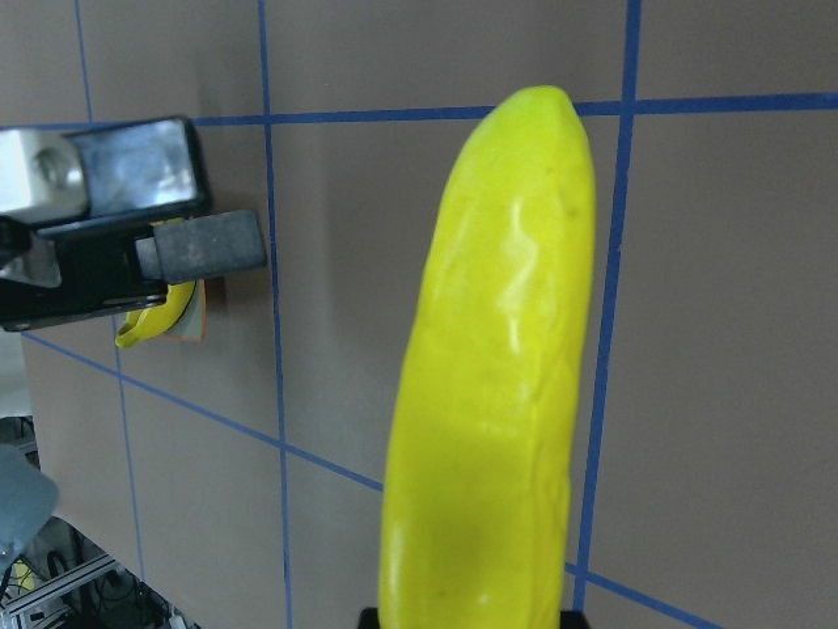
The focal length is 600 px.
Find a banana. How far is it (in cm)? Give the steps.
Position in the image: (478, 459)
Opposite edges: (408, 352), (578, 368)
Size in the image = sqrt((578 - 408)^2 + (368 - 352)^2) = 171 px
True size ≈ 3.8 cm
Distance = focal length * true size / size in the image = 600 * 3.8 / 171 = 13.3 cm
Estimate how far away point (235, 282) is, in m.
0.77
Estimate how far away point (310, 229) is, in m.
0.67
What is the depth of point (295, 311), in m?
0.71
